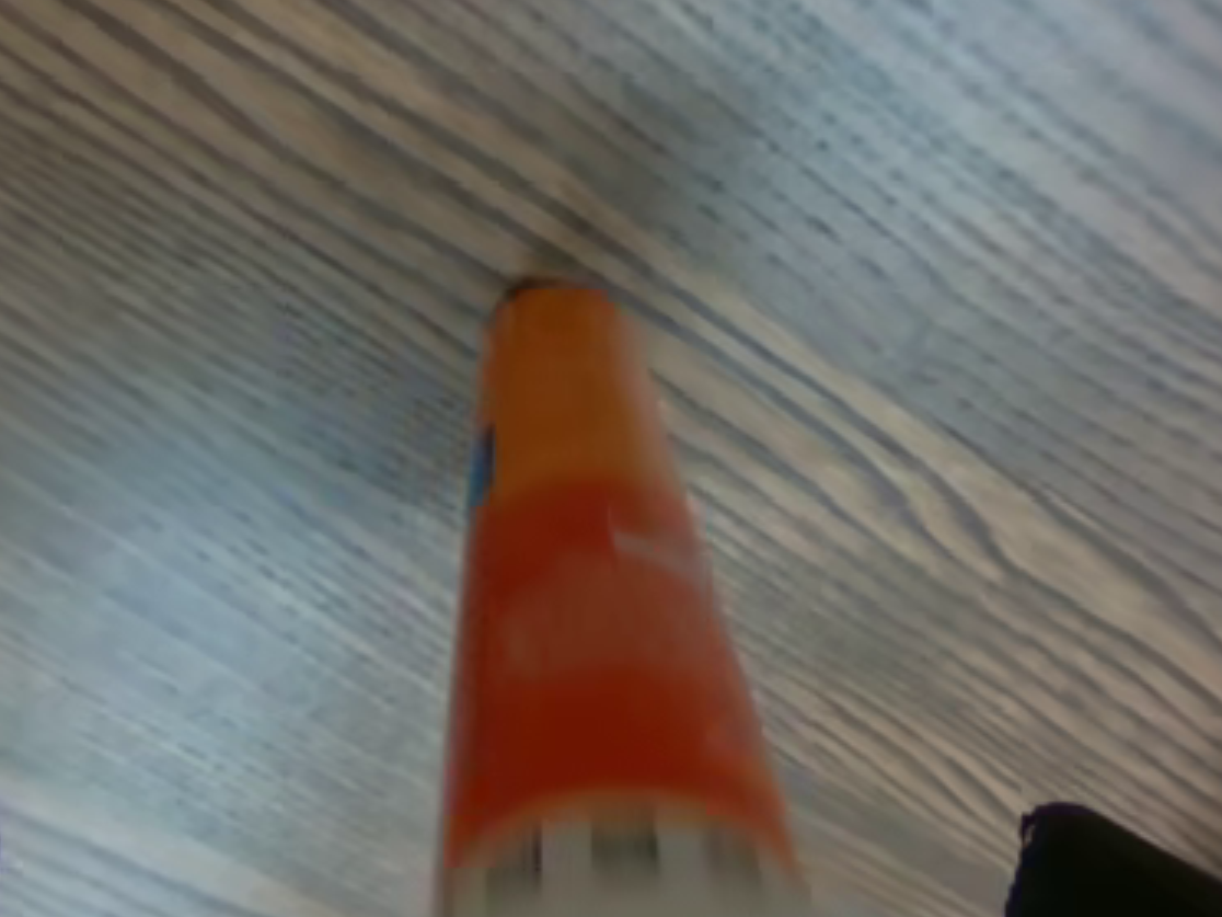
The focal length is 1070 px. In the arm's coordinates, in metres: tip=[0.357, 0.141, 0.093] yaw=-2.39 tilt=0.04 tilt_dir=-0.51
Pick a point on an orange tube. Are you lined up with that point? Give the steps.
Orange tube: pixel (602, 705)
Going straight down, the gripper lands at: (504, 420)
Offset right in the image ≈ 0.009 m
Offset up in the image ≈ 0.020 m, after correcting for the viewing angle (in raw pixels, the point is below the landing spot)
Image right, in the arm's axes = (cos(yaw), sin(yaw)) = (cos(-2.39), sin(-2.39)) = (-0.731, -0.683)
Image up, in the arm's axes = (-sin(yaw), cos(yaw)) = (0.683, -0.731)
Move = offset right · image right + offset up · image up = 0.009 · (-0.731, -0.683) + 0.020 · (0.683, -0.731) = (0.007, -0.021) m
Target = tip + move = (0.357, 0.141) + (0.007, -0.021) = (0.364, 0.120) m
Distance to move = √(0.007² + (-0.021)²) = 0.022 m
Lined up (within 0.02 m)? 0.022 ≥ 0.02, so no
